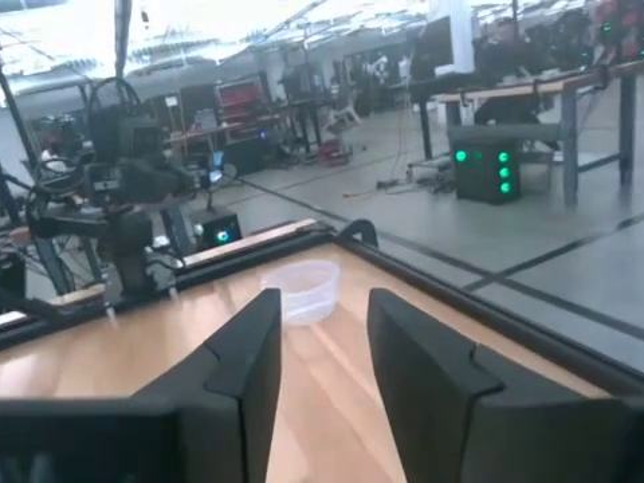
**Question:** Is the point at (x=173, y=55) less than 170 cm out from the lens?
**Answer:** no

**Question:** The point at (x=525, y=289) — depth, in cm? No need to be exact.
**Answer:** 187 cm

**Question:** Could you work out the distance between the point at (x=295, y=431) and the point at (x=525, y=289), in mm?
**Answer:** 1711 mm

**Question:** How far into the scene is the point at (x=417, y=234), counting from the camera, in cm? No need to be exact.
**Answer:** 265 cm

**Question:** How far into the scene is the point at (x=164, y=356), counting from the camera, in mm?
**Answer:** 566 mm

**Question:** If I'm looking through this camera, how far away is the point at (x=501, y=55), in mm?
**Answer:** 2580 mm

